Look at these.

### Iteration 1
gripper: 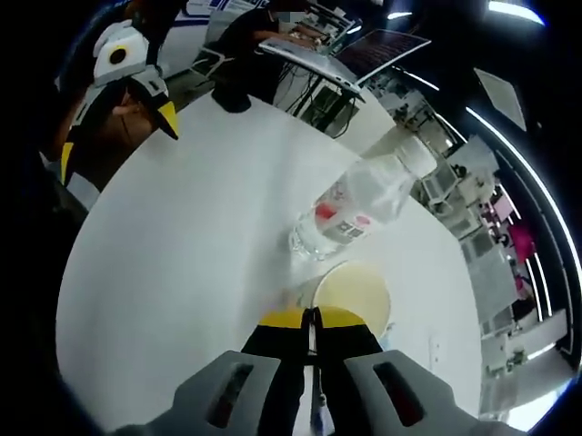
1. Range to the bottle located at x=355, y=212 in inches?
6.2 inches

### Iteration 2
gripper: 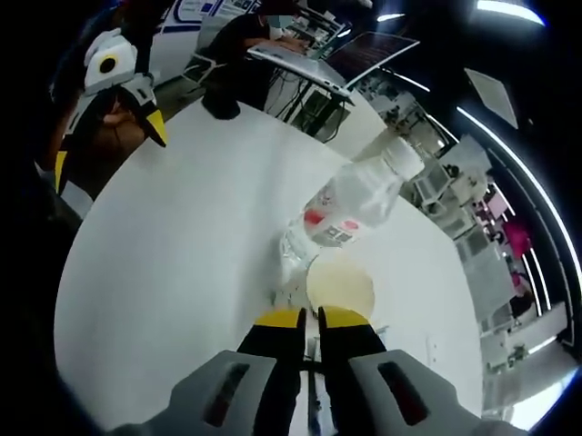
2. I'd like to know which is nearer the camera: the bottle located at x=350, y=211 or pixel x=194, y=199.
the bottle located at x=350, y=211

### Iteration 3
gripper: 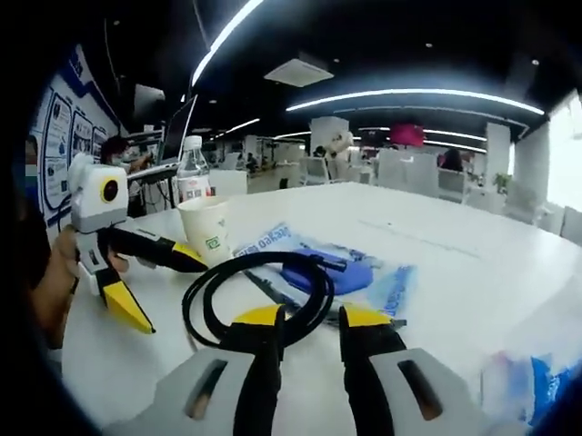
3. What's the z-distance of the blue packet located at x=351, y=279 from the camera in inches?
7.7 inches

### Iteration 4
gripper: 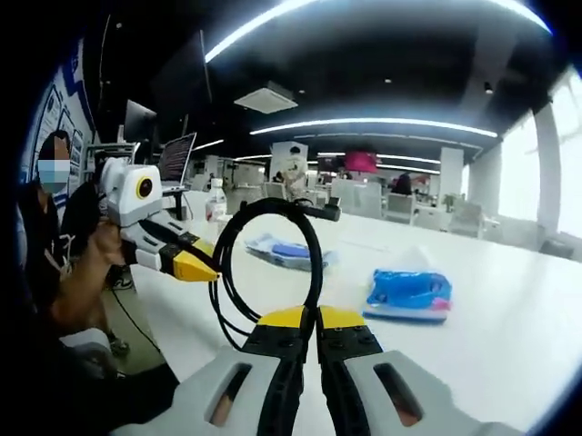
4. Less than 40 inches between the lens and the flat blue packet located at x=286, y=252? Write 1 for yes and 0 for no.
1
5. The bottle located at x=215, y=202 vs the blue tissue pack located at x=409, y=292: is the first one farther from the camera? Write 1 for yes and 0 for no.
1
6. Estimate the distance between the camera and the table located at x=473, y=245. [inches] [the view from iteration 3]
11.4 inches
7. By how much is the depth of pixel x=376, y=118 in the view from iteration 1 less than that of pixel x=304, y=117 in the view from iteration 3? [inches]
130.2 inches
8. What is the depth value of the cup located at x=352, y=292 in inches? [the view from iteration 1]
5.2 inches
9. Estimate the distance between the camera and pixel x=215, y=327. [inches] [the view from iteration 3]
5.1 inches
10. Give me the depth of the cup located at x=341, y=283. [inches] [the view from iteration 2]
5.6 inches
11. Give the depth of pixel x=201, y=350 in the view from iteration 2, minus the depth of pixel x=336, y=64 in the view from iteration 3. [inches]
-96.9 inches
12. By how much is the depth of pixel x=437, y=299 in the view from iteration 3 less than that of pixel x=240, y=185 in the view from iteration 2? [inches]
3.2 inches
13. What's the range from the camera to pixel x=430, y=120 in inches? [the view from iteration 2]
146.7 inches
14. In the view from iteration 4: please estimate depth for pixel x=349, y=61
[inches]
78.8 inches
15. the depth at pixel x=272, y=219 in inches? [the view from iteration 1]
9.5 inches
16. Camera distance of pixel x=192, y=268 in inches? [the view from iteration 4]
6.4 inches
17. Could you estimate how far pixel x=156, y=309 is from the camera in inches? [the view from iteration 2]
4.7 inches
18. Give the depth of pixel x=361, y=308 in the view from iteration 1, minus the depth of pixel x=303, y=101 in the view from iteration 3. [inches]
-164.4 inches
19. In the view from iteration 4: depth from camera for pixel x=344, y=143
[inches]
207.6 inches
